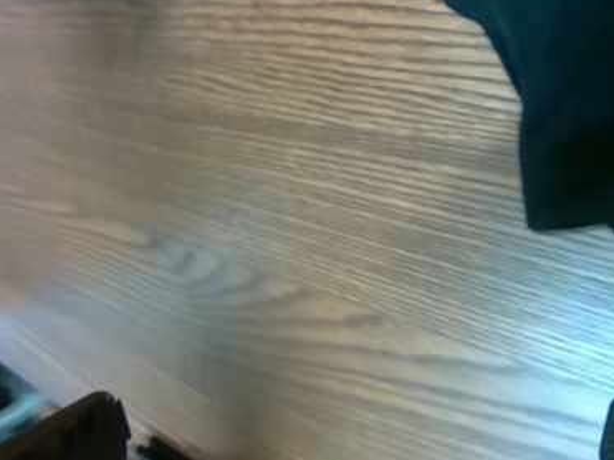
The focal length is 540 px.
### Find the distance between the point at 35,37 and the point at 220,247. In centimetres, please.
20.3

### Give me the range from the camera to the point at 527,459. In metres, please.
0.233

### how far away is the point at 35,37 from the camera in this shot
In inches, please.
15.1

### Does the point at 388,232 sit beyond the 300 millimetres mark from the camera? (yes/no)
No

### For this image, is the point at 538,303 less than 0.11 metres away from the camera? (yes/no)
No

